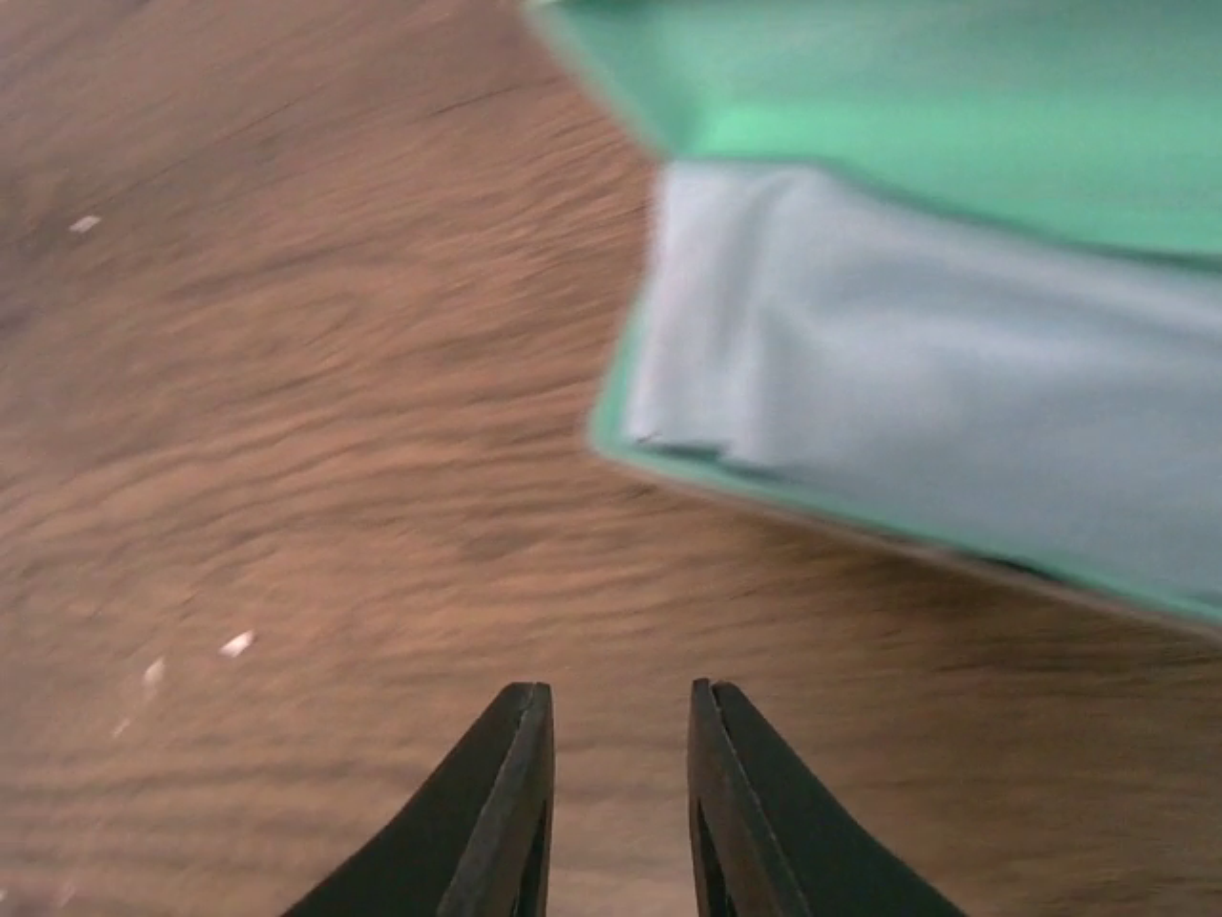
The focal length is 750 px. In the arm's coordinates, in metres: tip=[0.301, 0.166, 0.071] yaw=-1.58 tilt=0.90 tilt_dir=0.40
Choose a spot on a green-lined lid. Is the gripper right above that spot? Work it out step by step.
Green-lined lid: at (1062, 119)
Going straight down, the gripper lands at: (754, 734)
Offset right in the picture ~ 0.067 m
Offset up in the picture ~ 0.089 m
Picture right, in the arm's axes = (cos(yaw), sin(yaw)) = (cos(-1.58), sin(-1.58)) = (-0.009, -1.000)
Picture up, in the arm's axes = (-sin(yaw), cos(yaw)) = (1.000, -0.009)
Move = offset right * picture right + offset up * picture up = 0.067 * (-0.009, -1.000) + 0.089 * (1.000, -0.009) = (0.088, -0.068) m
New position = tip + move = (0.301, 0.166) + (0.088, -0.068) = (0.389, 0.098) m
Length of the move = sqrt(0.088**2 + (-0.068)**2) = 0.111 m
Lined up (within 0.02 m)? 0.111 >= 0.02, so no
